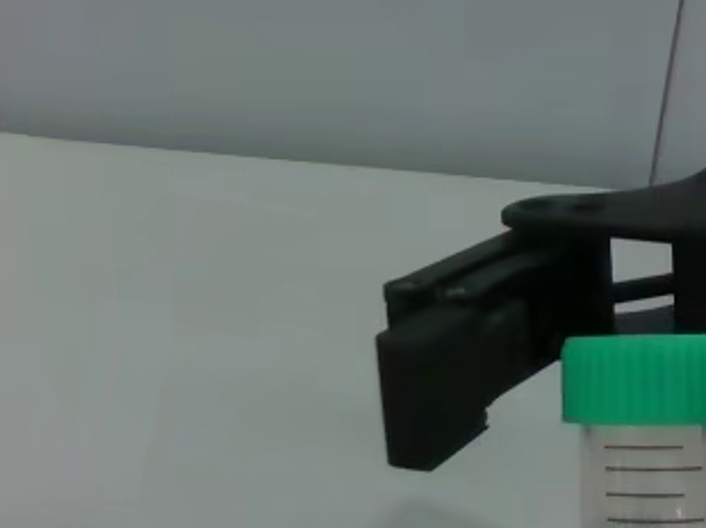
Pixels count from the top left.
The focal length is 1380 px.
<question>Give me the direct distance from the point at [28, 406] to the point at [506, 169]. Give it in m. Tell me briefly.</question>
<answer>Roughly 0.355 m in a straight line.</answer>
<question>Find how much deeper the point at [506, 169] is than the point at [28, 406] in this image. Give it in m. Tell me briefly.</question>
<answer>0.262 m behind.</answer>
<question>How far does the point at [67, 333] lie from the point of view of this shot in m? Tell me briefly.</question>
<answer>I'd say 0.589 m.</answer>
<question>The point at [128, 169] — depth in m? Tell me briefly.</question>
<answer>Roughly 0.764 m from the viewpoint.</answer>
